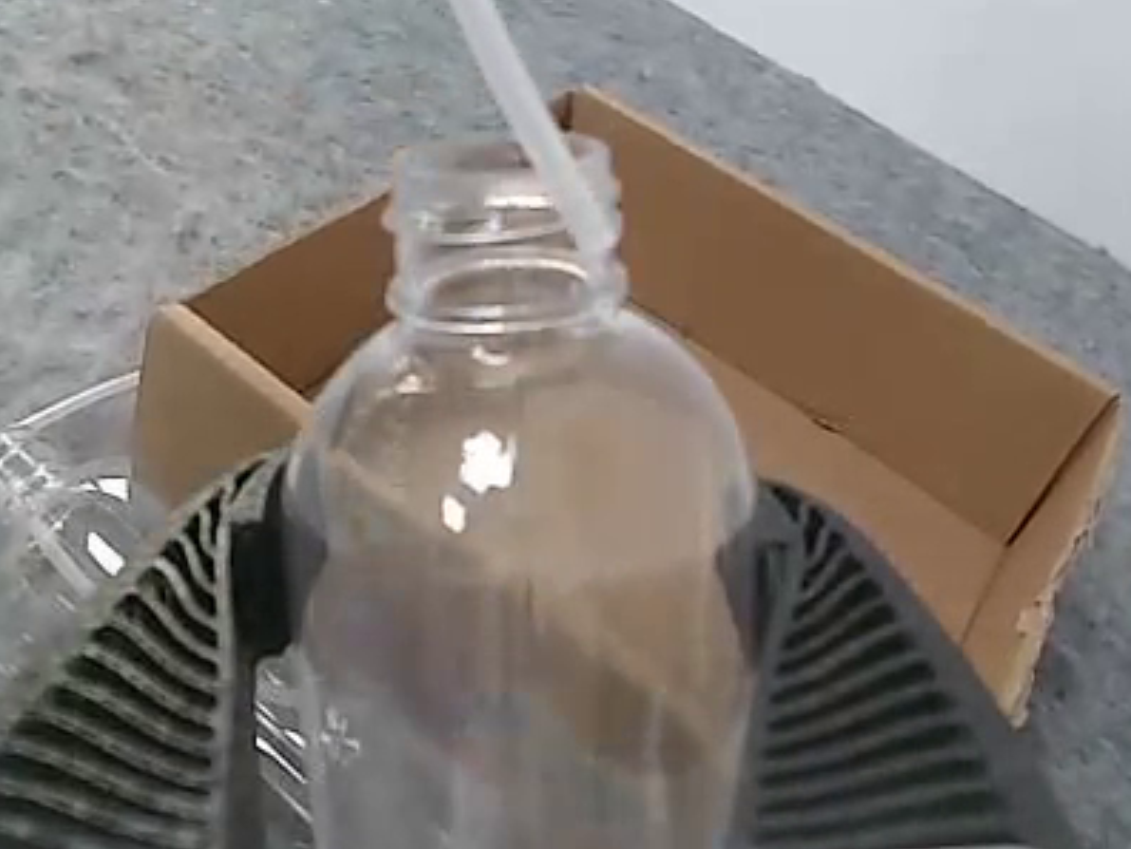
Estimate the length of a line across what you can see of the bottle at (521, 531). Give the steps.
True size ≈ 4.2 cm
Edge pixels: (286, 531), (750, 531)
Size in pixels = 750 - 286 = 464 px
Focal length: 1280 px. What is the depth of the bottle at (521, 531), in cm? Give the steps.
Depth = focal length × true size / size in pixels = 1280 × 4.2 / 464 = 11.6 cm
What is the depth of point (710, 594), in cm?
11.1
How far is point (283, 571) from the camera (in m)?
0.118
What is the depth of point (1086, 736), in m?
0.282
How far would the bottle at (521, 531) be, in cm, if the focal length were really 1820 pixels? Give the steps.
Depth = focal length × true size / size in pixels = 1820 × 4.2 / 464 = 16.5 cm
